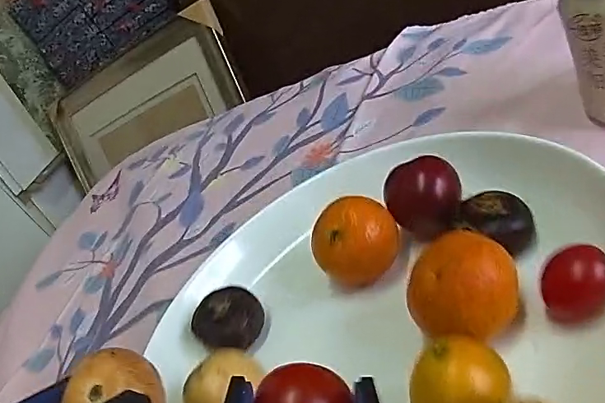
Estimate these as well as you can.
Query: If a waterline drawn on the image rose steadily from its bottom edge, which of the orange at x=356, y=236 or the dark fruit at x=228, y=318 would it reach last?
Options: the orange | the dark fruit
Result: the orange
Query: In a mirrored copy of this image, which would be further left, the dark fruit at x=228, y=318 or the orange at x=356, y=236?
Options: the orange | the dark fruit
Result: the orange
Query: If I stand where the camera is, which way do I move my hand to go from the orange at x=356, y=236 to the dark fruit at x=228, y=318, right or left?
Options: left | right
Result: left
Query: Scanning the photo from top to bottom, do you reach the dark fruit at x=228, y=318 before the orange at x=356, y=236?
Options: yes | no
Result: no
